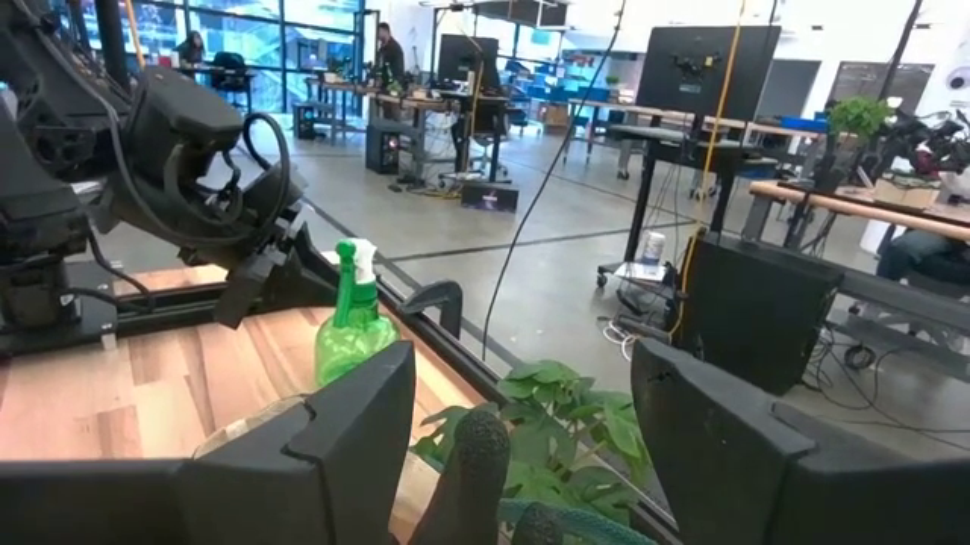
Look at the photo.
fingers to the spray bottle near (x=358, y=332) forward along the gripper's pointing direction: 0.290 meters
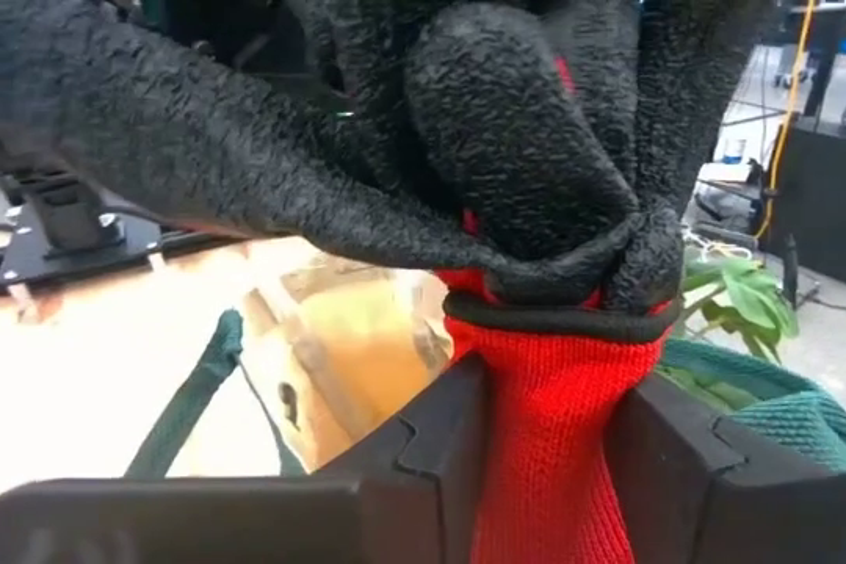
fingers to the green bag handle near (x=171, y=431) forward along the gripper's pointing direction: 0.053 meters
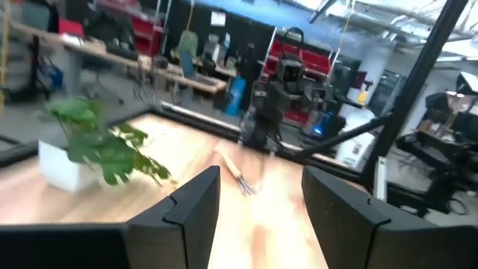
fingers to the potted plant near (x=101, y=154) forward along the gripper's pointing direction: 0.185 meters
